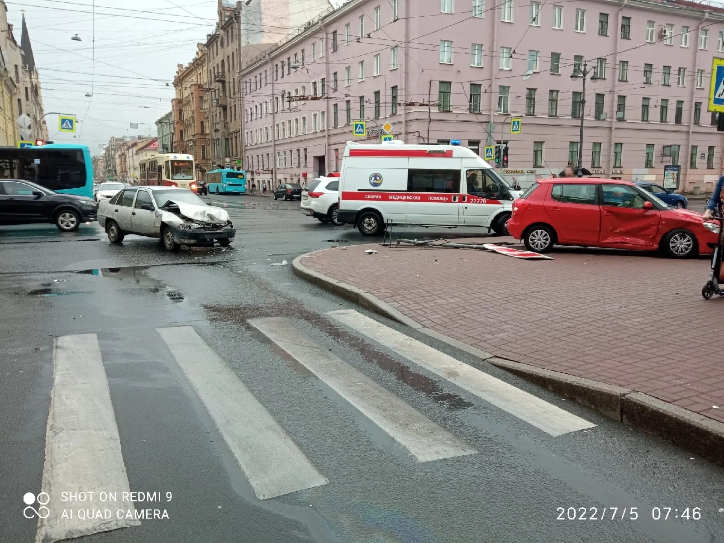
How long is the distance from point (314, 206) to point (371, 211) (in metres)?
4.60

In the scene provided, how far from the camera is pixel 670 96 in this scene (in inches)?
1805

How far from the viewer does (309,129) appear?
5275cm

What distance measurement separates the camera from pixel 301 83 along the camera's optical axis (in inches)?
2083

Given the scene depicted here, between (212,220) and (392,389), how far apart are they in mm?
9787

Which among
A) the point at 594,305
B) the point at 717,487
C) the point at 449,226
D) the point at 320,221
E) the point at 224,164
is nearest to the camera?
the point at 717,487

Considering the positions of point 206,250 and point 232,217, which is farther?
point 232,217

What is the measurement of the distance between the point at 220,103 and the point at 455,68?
1862 inches

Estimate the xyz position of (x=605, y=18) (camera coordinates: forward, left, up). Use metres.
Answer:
(41.78, -18.27, 18.99)

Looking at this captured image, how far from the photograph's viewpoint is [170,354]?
5688 millimetres

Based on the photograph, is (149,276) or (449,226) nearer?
(149,276)

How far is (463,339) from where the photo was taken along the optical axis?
237 inches

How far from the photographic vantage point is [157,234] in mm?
13758

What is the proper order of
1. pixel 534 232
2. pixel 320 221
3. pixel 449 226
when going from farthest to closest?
pixel 320 221 > pixel 449 226 > pixel 534 232

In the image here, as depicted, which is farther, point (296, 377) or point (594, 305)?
point (594, 305)

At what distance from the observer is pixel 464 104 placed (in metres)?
37.6

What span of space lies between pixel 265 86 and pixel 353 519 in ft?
208

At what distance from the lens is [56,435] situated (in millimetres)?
3871

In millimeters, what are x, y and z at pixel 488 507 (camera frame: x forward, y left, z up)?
(3064, -697, -1298)

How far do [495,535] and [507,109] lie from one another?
3972 centimetres

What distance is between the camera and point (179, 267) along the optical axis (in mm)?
11211

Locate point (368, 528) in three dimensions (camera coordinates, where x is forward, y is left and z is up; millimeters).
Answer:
(2855, -34, -1321)

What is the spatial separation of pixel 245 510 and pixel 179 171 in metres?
43.6
